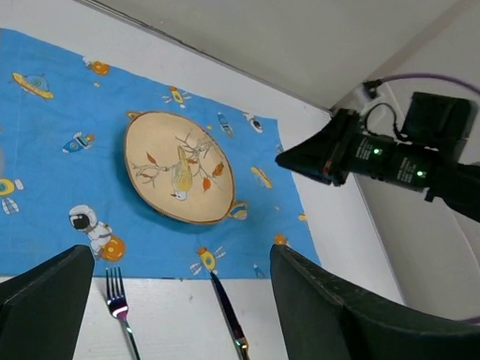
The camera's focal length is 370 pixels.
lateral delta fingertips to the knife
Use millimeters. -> Right: 70 mm.
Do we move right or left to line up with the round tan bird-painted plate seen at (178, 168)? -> Left.
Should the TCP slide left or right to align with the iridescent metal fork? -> Left.
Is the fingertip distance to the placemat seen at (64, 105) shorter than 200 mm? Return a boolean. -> False
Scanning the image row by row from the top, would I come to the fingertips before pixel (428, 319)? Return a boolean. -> True.
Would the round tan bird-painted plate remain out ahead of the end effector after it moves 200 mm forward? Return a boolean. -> True
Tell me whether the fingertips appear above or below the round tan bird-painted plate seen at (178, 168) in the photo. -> Below.
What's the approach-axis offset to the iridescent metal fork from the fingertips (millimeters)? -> About 113 mm.
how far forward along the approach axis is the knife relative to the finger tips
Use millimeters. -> About 96 mm.
